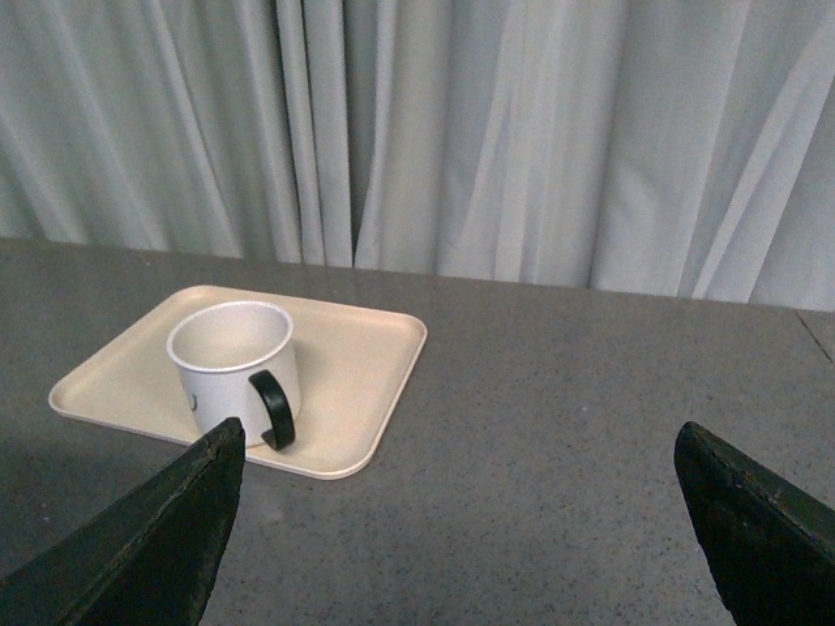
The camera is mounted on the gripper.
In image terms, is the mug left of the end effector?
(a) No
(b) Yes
(b)
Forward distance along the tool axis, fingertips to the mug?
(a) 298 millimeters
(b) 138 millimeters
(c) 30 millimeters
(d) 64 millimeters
(a)
